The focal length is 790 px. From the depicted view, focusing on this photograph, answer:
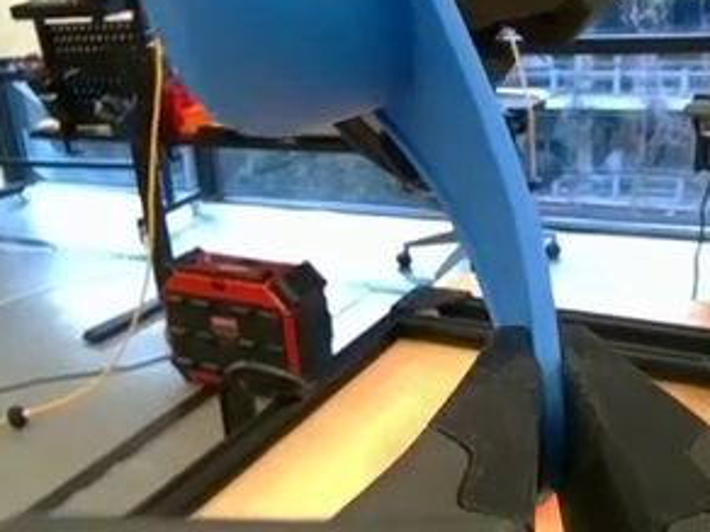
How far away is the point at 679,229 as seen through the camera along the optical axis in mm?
3151

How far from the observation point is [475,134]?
108 millimetres

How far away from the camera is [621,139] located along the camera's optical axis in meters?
3.16

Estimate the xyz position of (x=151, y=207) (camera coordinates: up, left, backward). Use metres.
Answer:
(0.200, 0.665, -2.741)

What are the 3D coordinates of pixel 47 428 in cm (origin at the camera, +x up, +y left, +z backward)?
(-45.8, 85.9, -240.1)

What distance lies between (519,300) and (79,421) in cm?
247.8

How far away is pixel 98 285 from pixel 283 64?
3.49 metres

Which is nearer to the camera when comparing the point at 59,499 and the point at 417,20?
the point at 417,20

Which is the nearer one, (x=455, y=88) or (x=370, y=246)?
(x=455, y=88)

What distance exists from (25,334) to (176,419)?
3.299 ft

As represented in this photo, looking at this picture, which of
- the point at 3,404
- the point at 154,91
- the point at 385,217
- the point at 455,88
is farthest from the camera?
the point at 385,217

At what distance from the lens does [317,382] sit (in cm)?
65.6

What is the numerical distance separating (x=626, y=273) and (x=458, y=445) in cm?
298.5

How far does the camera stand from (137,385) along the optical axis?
2.60m

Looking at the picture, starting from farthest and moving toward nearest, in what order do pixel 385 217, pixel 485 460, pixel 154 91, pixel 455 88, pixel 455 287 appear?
1. pixel 385 217
2. pixel 154 91
3. pixel 455 287
4. pixel 455 88
5. pixel 485 460

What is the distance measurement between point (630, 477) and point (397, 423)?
0.57 m

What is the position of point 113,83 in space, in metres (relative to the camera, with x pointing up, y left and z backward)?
(0.538, 0.697, -2.390)

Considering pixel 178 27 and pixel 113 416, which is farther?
pixel 113 416

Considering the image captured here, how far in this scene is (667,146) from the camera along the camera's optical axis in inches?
121.23

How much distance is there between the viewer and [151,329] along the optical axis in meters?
2.97

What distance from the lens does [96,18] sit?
233.4 centimetres

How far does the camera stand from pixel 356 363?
0.70 metres

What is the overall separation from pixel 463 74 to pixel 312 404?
560mm
